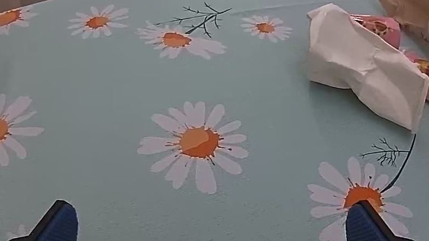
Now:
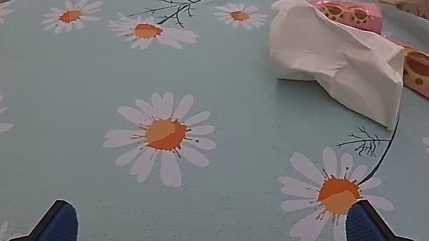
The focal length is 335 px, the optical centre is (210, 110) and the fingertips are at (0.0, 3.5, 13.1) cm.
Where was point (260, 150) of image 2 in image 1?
[290, 159]
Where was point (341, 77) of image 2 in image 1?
[372, 80]
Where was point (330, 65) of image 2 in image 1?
[361, 67]
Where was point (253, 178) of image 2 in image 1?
[284, 186]
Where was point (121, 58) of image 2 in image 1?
[150, 66]
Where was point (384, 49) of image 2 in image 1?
[408, 58]
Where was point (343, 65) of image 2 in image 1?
[373, 68]
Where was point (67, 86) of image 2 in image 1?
[97, 92]
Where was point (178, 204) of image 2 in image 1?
[212, 210]
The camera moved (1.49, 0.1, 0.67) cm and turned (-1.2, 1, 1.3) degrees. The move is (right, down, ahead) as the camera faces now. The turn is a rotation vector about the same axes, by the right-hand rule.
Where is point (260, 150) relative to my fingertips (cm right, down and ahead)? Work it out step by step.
Same point in image 1: (290, 159)
Lens distortion: small
With the camera's turn undone = (290, 159) rotated by (1.2, -1, -1.3) degrees = (285, 150)
Disparity in x = 285 − 260 = 25 px
Pixels from centre = 285 − 210 = 75 px
Depth = (focal length × move right − pixels from centre × move ahead) ÷ disparity = (335 × 1.49 − 75 × 0.67) ÷ 25 = (499.15 − 50.25) ÷ 25 = 448.9 ÷ 25 = 18.0 cm
Right of the camera = (x − centre x) × depth ÷ focal length = (260 − 210) × 18.0 ÷ 335 = 2.7 cm
Down from the camera = (y − centre y) × depth ÷ focal length = (150 − 110) × 18.0 ÷ 335 = 2.1 cm
Offset = (right, down, depth) − fingertips = (2.7, 2.1, 18.0) − (0.0, 3.5, 13.1) = (2.7, -1.4, 4.9) cm
Between the fingers? no
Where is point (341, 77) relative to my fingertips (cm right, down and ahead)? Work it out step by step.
Same point in image 1: (372, 80)
Lens distortion: too large to triangulate
Depth ≈ 19.3 cm
Right of the camera ≈ 8.0 cm
Down from the camera ≈ -2.0 cm
Offset = (right, down, depth) − fingertips = (8.0, -2.0, 19.3) − (0.0, 3.5, 13.1) = (8.0, -5.5, 6.2) cm
Between the fingers? no
